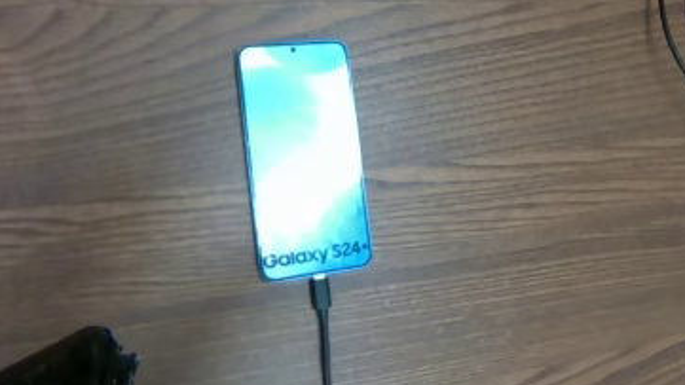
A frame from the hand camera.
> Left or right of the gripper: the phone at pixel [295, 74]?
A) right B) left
B
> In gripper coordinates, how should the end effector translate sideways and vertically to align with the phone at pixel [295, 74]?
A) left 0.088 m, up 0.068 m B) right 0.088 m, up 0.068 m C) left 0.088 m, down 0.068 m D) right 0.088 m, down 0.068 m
C
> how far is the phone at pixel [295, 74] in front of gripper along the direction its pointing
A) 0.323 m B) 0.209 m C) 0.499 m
A
